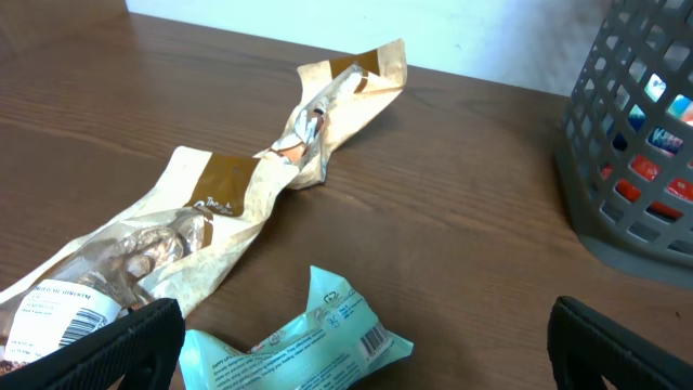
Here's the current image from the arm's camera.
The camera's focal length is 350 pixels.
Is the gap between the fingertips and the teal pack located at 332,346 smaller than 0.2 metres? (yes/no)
Yes.

